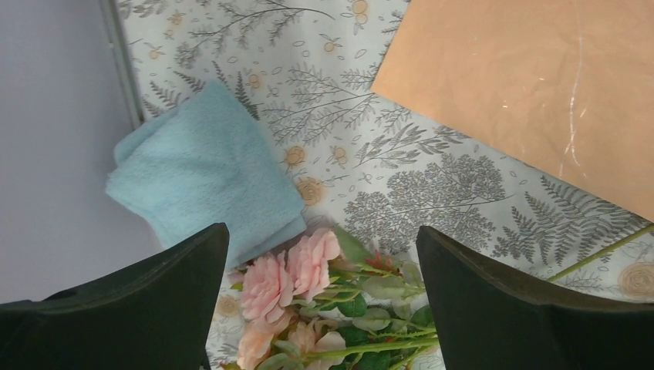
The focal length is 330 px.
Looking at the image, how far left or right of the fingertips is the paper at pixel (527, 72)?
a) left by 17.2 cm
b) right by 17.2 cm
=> b) right by 17.2 cm
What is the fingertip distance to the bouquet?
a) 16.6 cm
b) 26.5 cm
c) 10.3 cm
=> a) 16.6 cm
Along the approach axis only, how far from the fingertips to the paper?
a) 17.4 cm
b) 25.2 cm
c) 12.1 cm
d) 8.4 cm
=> a) 17.4 cm
